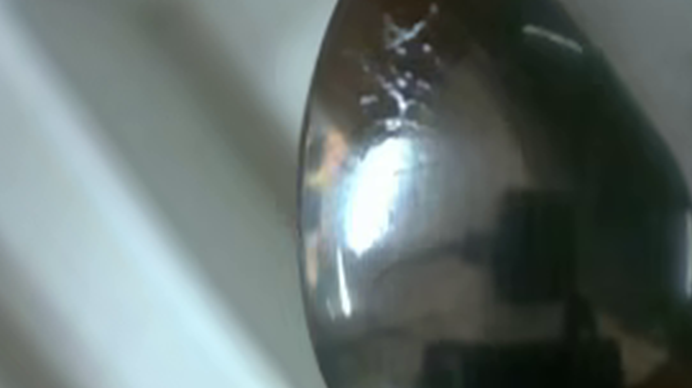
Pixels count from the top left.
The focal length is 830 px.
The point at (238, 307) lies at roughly 22 cm from the camera.
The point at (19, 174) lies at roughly 27 cm from the camera.
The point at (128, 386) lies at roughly 27 cm from the camera.
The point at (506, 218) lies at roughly 8 cm from the camera.
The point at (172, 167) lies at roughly 23 cm from the camera.
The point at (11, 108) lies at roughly 27 cm from the camera.
